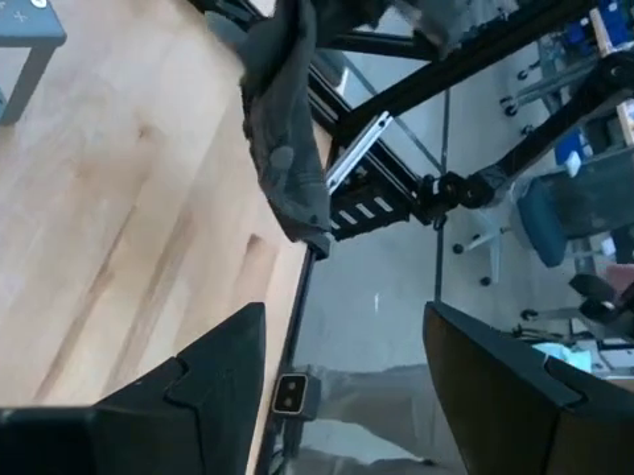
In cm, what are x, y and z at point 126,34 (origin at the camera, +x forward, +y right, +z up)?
(48.6, -22.1, 23.4)

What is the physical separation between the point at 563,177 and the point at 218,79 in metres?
3.003

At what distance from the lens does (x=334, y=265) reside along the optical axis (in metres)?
2.023

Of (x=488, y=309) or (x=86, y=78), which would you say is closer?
(x=86, y=78)

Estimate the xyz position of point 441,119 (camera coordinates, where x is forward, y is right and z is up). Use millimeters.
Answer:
(3492, 1006, 954)

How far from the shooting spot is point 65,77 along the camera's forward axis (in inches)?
16.42

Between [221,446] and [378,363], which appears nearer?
[221,446]

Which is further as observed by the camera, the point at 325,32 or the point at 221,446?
the point at 325,32

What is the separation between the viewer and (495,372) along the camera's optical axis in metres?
0.073

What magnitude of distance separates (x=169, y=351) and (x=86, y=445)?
41.4 cm

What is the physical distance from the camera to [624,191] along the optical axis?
113.15 inches

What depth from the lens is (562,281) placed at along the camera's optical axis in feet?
11.808

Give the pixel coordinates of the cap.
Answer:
[279,132]

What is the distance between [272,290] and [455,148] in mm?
3305

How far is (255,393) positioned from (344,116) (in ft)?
2.245

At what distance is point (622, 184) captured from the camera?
2868 millimetres

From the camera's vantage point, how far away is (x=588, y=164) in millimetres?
2908

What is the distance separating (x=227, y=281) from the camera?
492 mm
